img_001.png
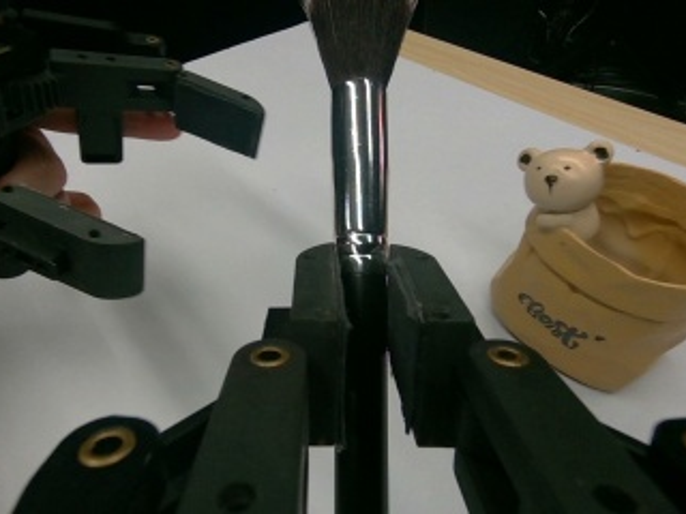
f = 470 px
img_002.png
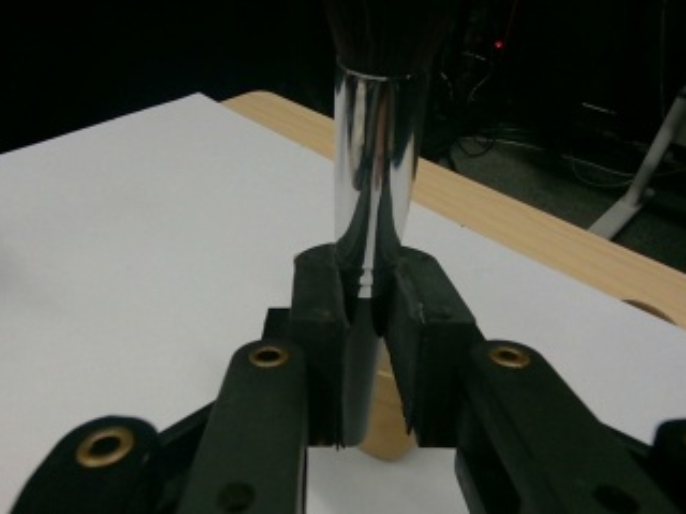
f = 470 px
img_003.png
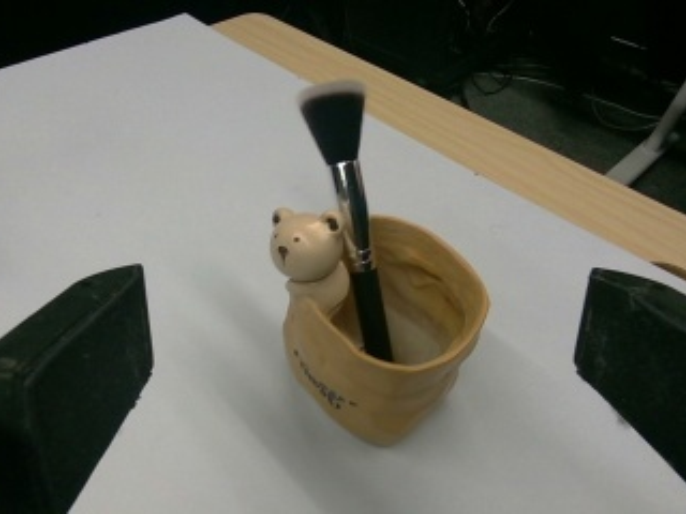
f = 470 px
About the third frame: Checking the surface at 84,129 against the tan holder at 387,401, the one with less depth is the tan holder at 387,401.
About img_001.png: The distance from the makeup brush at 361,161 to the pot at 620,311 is 0.14 m.
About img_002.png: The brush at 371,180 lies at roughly 0.08 m from the camera.
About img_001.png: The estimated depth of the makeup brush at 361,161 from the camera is 0.09 m.
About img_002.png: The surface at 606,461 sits 0.05 m from the camera.
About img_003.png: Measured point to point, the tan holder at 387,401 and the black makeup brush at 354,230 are 0.07 m apart.
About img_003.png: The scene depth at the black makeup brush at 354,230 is 0.17 m.
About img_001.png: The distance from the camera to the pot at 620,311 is 0.18 m.
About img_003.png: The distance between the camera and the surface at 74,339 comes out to 0.06 m.
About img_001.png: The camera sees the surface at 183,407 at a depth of 0.22 m.
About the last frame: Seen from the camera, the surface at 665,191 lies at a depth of 1.38 m.
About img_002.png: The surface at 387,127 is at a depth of 0.07 m.
